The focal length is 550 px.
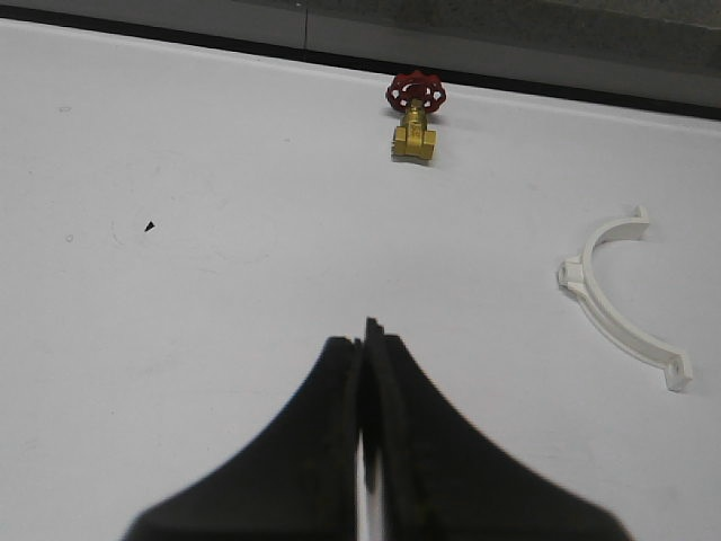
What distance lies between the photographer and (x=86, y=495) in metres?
0.283

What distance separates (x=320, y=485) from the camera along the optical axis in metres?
0.066

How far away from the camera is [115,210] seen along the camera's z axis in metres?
0.400

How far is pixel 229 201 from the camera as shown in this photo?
419 millimetres

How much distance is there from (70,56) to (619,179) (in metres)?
0.504

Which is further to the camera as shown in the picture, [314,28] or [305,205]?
[314,28]

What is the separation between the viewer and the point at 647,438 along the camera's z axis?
13.34 inches

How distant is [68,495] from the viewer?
282mm

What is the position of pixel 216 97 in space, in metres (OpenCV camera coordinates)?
(-0.129, -0.132, 0.495)

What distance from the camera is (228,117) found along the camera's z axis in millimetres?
479

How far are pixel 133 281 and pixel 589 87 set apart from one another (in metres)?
0.458

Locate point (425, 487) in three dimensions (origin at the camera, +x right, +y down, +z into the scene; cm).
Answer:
(0.8, 2.8, 6.5)

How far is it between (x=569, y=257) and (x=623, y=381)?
0.334ft

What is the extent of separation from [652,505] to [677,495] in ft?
0.059

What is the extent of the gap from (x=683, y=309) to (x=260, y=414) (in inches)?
12.21

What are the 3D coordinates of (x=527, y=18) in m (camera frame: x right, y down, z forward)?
(0.146, -0.200, 0.490)

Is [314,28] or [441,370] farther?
[314,28]

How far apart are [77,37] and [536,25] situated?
16.72 inches

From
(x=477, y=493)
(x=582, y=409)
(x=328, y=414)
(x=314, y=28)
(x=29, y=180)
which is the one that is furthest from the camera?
(x=314, y=28)

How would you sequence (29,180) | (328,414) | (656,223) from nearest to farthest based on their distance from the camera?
(328,414) < (29,180) < (656,223)

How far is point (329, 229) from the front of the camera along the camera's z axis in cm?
41.4

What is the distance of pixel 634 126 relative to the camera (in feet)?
1.779
